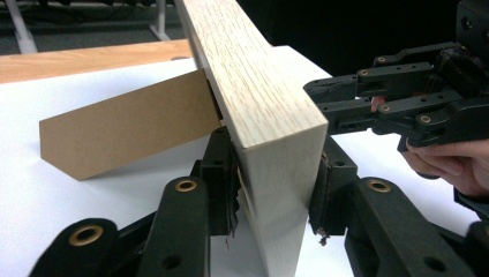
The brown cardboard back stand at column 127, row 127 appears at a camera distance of 203 millimetres.
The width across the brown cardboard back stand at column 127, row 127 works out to 54 millimetres.
